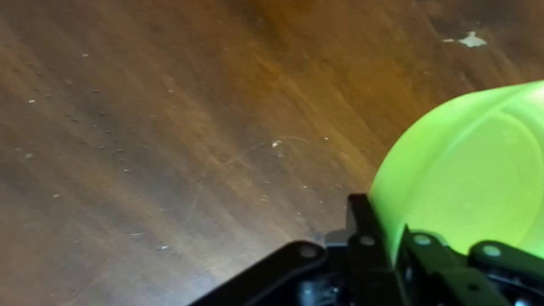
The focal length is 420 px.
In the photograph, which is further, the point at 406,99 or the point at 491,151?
the point at 406,99

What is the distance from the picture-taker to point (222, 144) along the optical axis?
251mm

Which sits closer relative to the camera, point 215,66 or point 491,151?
point 491,151

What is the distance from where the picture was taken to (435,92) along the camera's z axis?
0.810 feet

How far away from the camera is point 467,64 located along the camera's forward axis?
242 millimetres

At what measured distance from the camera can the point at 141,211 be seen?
263mm

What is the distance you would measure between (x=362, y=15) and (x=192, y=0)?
3.54 inches

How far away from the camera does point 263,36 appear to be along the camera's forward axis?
0.231 m

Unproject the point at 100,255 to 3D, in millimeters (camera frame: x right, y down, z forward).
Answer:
(-108, 66, 271)

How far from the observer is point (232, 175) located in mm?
258

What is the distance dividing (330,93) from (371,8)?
0.165ft

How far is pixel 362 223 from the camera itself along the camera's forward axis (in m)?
0.139

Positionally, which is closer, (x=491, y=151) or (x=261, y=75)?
(x=491, y=151)

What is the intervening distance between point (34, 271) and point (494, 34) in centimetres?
31.3

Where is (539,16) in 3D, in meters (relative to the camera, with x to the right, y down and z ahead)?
(0.151, -0.077, 0.234)

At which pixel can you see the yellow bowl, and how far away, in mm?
(505, 178), 192 mm

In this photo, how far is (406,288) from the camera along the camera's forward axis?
0.122 meters

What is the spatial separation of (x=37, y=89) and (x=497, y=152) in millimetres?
235
